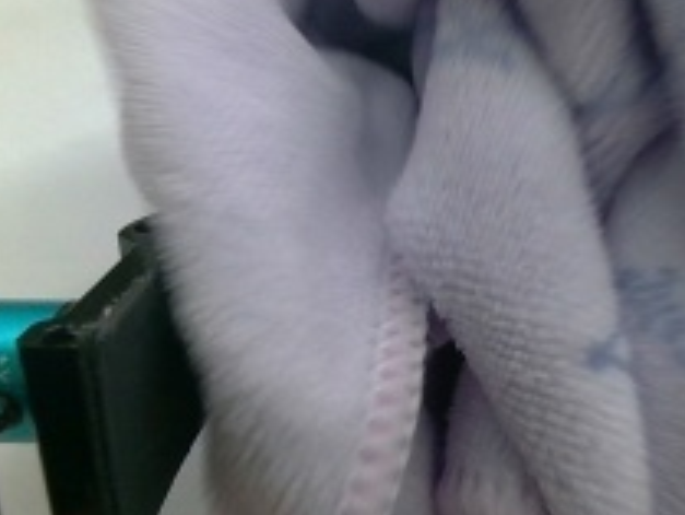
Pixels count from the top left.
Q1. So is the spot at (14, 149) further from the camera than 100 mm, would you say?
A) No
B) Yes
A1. B

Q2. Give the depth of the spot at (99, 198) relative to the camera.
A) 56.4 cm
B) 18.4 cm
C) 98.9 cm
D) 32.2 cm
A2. B

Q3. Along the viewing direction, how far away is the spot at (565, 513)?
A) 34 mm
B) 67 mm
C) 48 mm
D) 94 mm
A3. B

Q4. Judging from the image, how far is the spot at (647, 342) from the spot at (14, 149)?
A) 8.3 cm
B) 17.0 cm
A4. B

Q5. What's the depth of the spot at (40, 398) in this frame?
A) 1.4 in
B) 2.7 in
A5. B

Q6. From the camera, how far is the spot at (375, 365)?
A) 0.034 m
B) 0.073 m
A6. B

